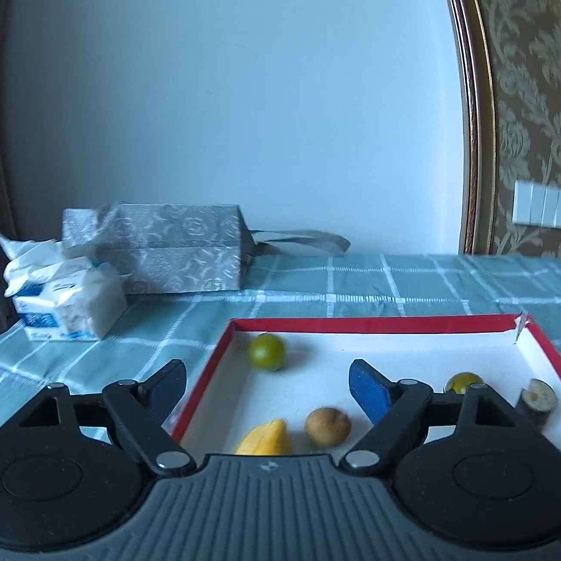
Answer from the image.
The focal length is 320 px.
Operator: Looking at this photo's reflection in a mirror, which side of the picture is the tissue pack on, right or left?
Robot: Right.
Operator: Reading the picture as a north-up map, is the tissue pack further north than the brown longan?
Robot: Yes.
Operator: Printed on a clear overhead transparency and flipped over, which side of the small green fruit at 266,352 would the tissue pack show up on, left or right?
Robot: Right.
